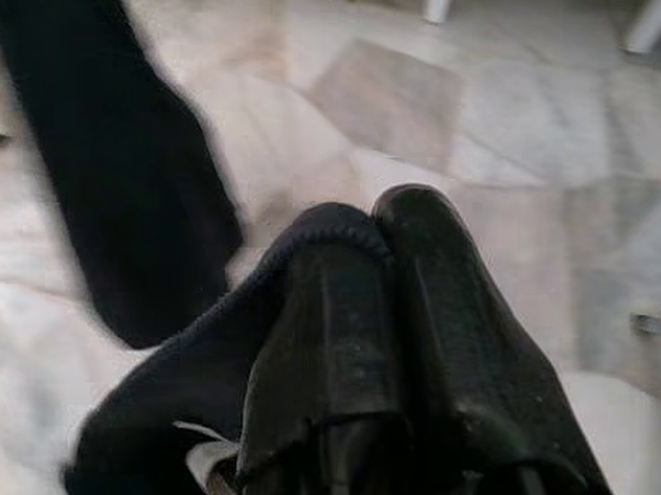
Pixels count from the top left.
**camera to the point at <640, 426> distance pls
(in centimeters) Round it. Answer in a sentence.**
Looking through the camera, the point at <640, 426> is about 80 cm away.

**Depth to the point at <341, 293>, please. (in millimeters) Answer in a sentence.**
The estimated depth of the point at <341, 293> from the camera is 66 mm.

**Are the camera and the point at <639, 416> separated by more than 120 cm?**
No.

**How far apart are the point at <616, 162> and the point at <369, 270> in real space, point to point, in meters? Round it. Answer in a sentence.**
Going straight from the point at <616, 162> to the point at <369, 270> covers 1.08 m.

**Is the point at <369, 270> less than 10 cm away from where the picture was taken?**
Yes.

